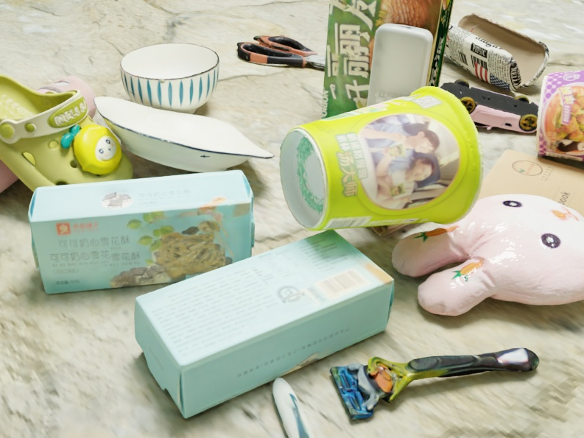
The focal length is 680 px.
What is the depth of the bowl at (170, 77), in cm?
79.8
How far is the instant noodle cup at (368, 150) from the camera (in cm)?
52.3
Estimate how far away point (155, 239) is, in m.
0.52
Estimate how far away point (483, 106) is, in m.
0.74
